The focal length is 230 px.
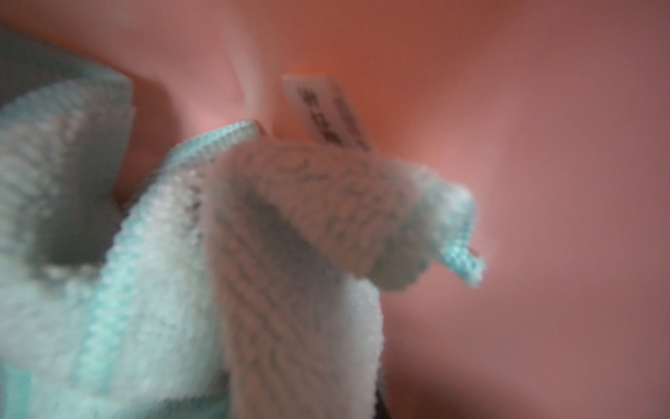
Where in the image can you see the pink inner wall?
(544, 146)

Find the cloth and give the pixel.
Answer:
[253,235]

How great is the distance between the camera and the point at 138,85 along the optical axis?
2.44 inches

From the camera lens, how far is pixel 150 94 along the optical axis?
63mm
